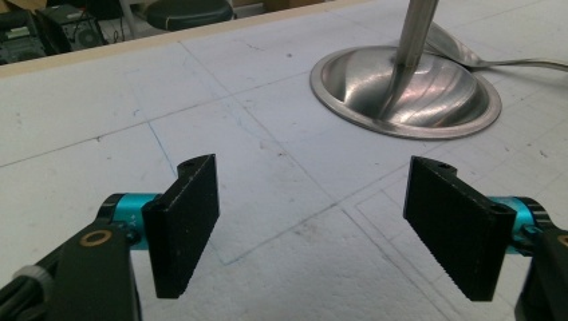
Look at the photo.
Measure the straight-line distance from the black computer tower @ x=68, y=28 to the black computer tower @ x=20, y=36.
approximately 19.8 centimeters

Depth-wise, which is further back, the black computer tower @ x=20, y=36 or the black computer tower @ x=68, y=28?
the black computer tower @ x=68, y=28

